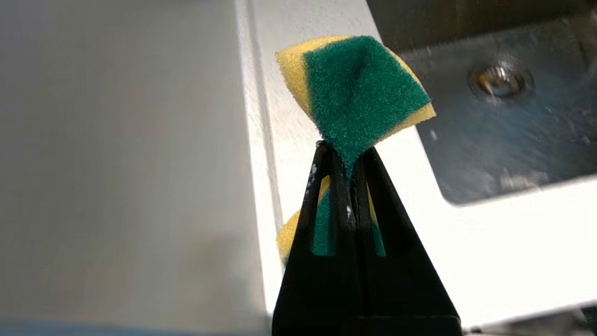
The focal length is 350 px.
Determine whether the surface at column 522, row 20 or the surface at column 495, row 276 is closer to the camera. surface at column 495, row 276
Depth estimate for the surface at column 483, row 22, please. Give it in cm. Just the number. 60.4
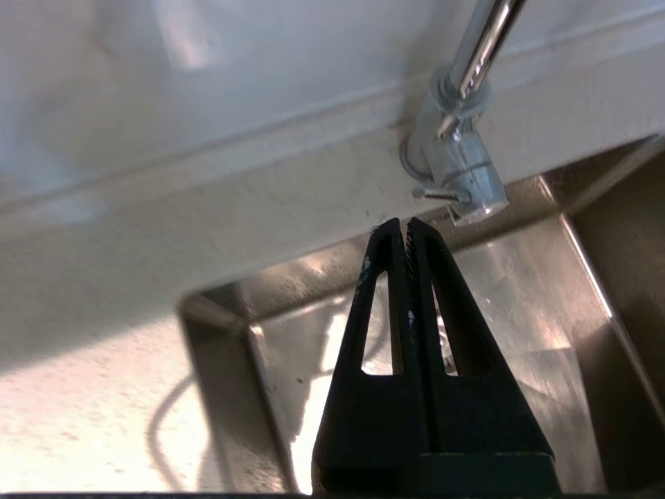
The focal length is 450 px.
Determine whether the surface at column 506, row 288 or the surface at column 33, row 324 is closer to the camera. surface at column 33, row 324
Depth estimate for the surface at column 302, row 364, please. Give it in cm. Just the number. 56.4
